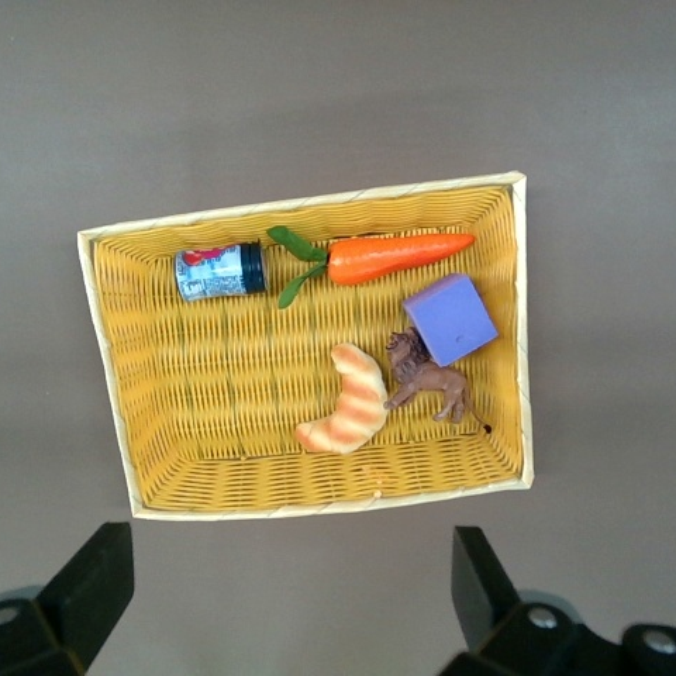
The axial distance from the jaws to the yellow basket at (213, 379) is thirty-nine centimetres.
The axial distance from the jaws to the croissant at (361, 414) is thirty-six centimetres.
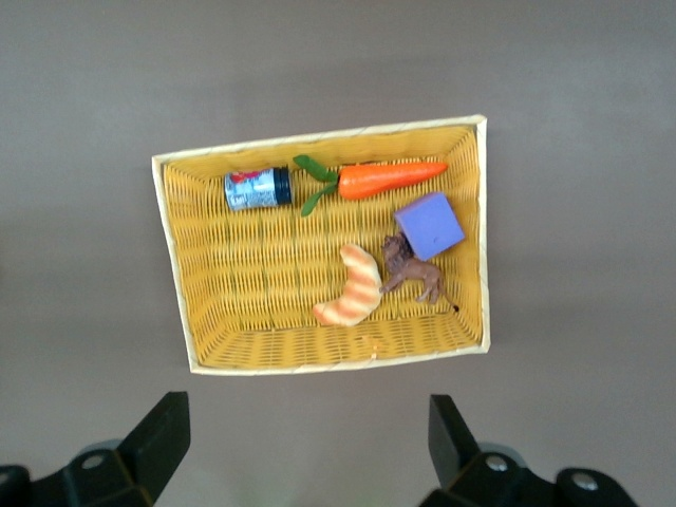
The axial distance from the jaws to the croissant at (360, 298) is thirty-six centimetres.
The axial distance from the jaws to the yellow basket at (251, 268) is forty centimetres.
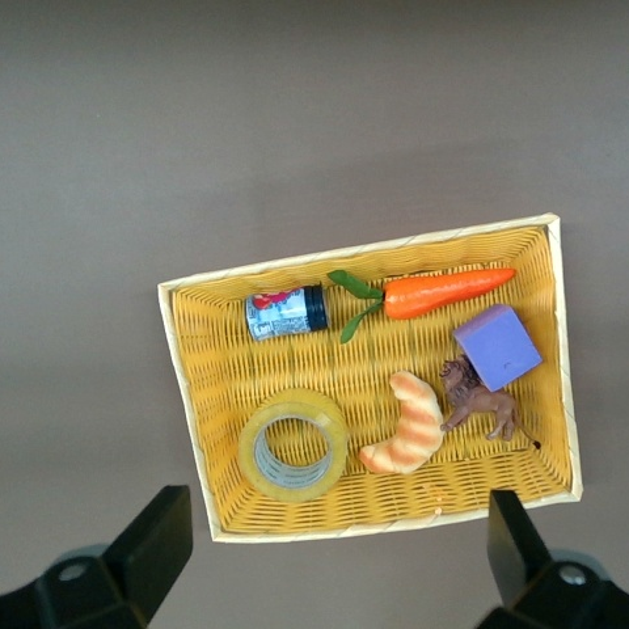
The axial distance from the jaws to the tape at (283, 481) is thirty-seven centimetres.
The axial distance from the jaws to the croissant at (419, 435) is thirty-six centimetres.
